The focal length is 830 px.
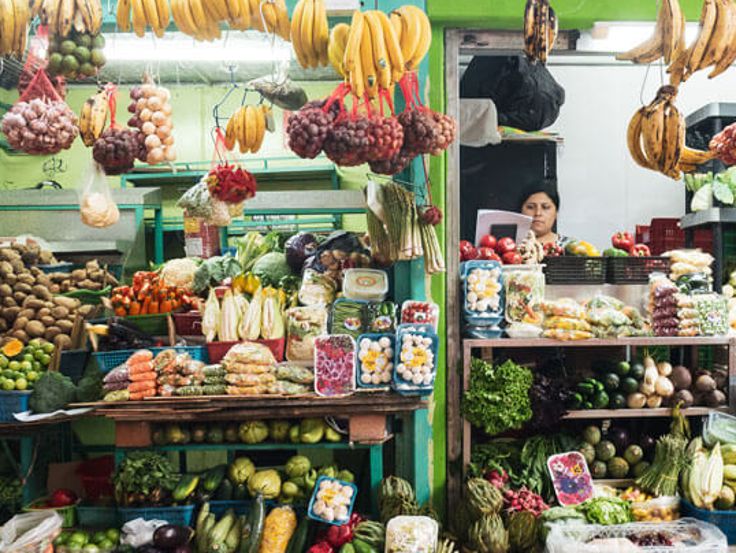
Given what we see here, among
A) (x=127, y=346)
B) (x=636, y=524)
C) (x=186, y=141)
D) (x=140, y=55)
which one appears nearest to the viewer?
(x=636, y=524)

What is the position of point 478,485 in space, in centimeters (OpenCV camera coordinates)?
(55, 104, 408)

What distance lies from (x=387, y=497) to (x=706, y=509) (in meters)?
1.56

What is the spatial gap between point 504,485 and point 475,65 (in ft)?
12.4

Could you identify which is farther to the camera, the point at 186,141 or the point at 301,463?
the point at 186,141

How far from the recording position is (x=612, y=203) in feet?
25.1

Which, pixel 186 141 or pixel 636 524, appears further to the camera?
pixel 186 141

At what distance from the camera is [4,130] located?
361 centimetres

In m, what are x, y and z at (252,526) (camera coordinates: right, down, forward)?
(-0.54, 1.19, 3.99)

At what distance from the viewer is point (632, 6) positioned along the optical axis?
14.5 ft

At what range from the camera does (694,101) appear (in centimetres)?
746

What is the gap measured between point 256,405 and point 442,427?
3.51 feet

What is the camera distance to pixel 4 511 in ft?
15.3

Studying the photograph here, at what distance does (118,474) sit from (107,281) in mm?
2107

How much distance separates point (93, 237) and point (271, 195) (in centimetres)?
151

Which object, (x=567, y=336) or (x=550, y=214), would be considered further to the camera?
(x=550, y=214)

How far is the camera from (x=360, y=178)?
8.15 m

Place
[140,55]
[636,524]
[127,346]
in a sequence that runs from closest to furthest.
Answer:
[636,524] < [127,346] < [140,55]

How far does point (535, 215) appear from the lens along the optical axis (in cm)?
696

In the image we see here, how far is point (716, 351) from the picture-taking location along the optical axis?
4.70 meters

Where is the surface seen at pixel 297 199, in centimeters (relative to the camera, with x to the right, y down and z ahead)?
(-58, -65, 711)

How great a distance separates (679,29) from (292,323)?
233 centimetres

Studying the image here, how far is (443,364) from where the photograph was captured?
14.8 feet
